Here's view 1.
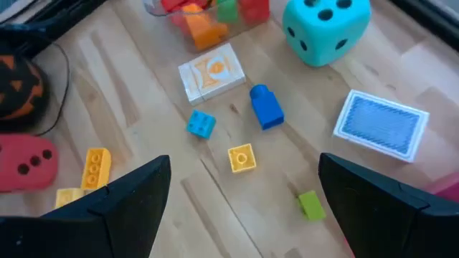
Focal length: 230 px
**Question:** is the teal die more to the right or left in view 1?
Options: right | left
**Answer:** right

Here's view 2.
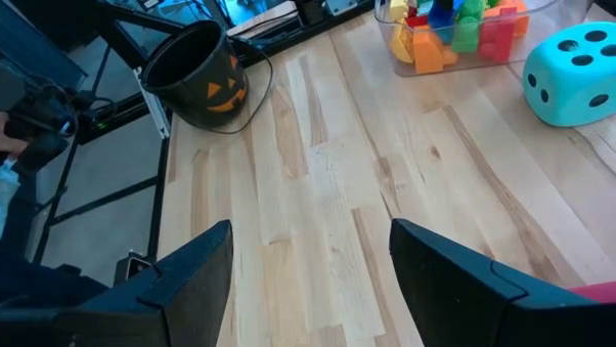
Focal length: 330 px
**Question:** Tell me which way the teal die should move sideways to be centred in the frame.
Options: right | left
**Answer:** left

